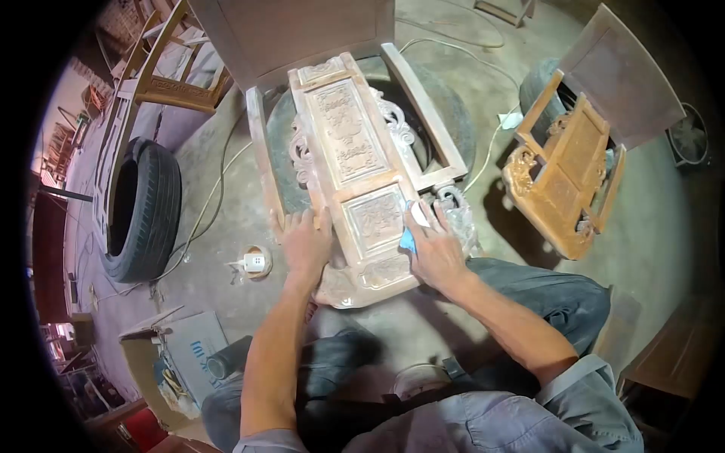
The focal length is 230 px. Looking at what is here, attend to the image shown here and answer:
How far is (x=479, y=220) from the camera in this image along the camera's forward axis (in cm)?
67.3

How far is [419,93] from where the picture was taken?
47.0cm

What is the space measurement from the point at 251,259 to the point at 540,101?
99.4cm

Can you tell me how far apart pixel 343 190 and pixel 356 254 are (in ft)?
0.419

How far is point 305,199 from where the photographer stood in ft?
1.546

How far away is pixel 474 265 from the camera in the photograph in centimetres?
52.6

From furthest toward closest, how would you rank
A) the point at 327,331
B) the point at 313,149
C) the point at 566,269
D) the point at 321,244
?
the point at 566,269, the point at 327,331, the point at 313,149, the point at 321,244

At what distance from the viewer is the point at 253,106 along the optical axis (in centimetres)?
44.9

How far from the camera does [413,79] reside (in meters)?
0.470

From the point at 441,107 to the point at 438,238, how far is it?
1.174ft

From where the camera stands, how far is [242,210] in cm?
64.4

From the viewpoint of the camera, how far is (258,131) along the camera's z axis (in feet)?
1.454

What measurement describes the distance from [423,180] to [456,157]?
0.306ft

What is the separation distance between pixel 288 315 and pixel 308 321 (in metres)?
0.305

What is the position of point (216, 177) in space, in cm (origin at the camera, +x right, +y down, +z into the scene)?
(-57.7, -18.9, 64.5)

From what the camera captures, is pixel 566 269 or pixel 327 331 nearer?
pixel 327 331

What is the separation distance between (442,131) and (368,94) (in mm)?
189

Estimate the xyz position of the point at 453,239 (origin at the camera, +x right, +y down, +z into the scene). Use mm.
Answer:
(124, 13, 388)

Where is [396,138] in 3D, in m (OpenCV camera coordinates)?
(0.033, -0.197, 0.462)

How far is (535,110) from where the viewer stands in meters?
0.519

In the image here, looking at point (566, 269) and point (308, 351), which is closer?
point (308, 351)

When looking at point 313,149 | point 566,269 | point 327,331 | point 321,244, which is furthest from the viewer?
point 566,269

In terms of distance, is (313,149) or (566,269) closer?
(313,149)
